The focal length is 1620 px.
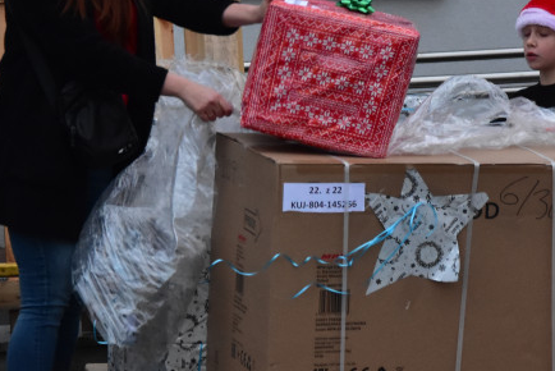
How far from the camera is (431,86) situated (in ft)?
24.6

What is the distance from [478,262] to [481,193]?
180mm

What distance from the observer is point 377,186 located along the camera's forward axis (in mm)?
4131

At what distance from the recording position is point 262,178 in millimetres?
4144

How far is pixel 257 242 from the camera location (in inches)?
165

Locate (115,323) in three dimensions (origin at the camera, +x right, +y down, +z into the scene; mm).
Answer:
(-441, 375, 4396)

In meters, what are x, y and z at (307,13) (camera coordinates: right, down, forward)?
(0.08, -0.43, 4.10)

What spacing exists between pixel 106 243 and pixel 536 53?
149 centimetres

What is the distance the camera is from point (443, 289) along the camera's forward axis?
420cm

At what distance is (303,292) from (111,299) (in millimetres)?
593

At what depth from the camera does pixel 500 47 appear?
8.31m

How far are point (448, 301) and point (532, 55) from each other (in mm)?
1119

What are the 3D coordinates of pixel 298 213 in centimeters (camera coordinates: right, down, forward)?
(5, 7, 407)

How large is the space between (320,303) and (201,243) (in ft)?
1.64

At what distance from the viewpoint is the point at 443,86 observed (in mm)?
4608

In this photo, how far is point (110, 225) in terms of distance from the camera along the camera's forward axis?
4447 mm

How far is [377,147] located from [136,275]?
76 centimetres

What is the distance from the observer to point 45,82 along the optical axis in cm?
431
